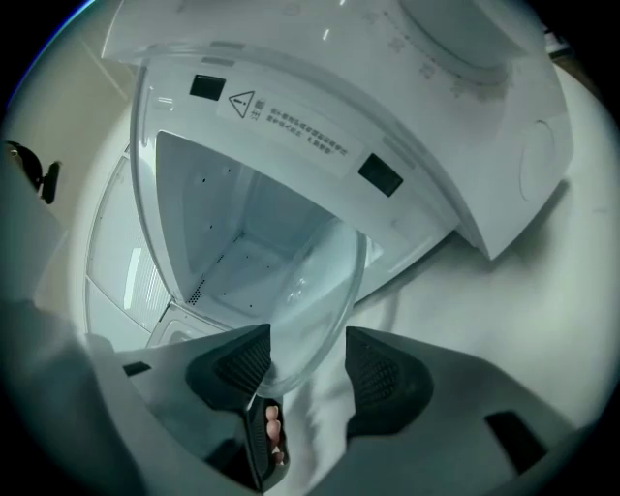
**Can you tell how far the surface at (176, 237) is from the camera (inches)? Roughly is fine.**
6

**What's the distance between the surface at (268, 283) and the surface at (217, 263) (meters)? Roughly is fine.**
0.14

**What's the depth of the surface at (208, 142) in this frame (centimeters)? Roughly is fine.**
7

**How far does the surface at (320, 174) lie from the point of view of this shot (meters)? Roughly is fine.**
0.07

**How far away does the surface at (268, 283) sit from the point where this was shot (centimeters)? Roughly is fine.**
37

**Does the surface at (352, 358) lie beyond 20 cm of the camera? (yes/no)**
no

